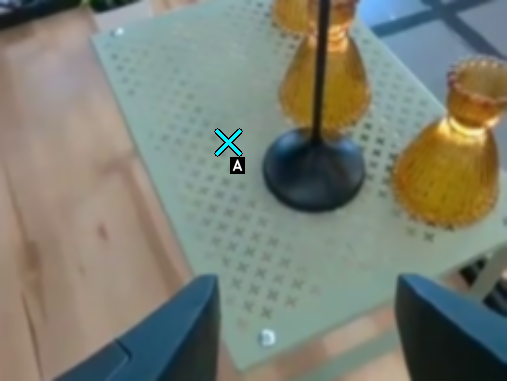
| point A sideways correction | 1.7 inches left. |
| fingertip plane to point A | 10.2 inches. |
